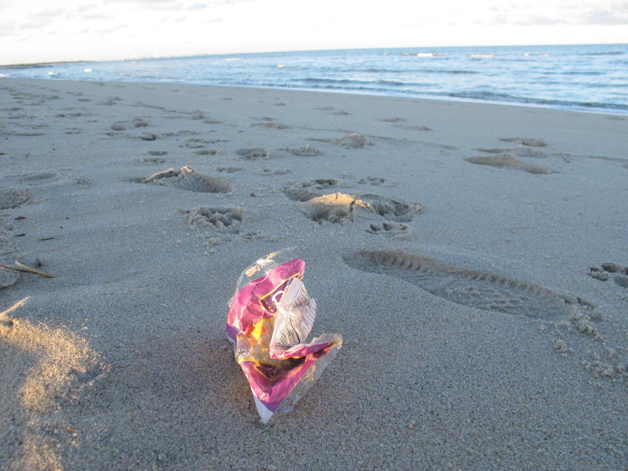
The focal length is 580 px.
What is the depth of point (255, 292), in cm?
48.1
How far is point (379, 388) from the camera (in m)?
0.49
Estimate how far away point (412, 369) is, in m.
0.52
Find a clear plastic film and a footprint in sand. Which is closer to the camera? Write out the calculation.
Clear plastic film: at (277, 332), depth ≈ 44.7 cm
Footprint in sand: at (468, 286), depth ≈ 66.4 cm
Compare the depths: 44.7 < 66.4
Closer: clear plastic film
